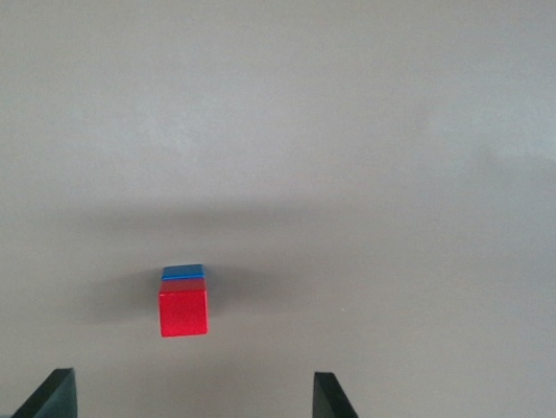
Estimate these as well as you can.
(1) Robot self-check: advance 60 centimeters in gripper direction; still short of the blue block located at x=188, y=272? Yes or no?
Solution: no
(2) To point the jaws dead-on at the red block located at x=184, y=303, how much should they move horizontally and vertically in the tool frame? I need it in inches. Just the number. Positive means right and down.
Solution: [-1.1, 1.6]
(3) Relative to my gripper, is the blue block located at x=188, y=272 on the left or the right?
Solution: left
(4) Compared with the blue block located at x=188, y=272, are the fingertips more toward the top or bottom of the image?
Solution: bottom
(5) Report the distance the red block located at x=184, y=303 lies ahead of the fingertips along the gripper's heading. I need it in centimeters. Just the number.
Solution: 24.8
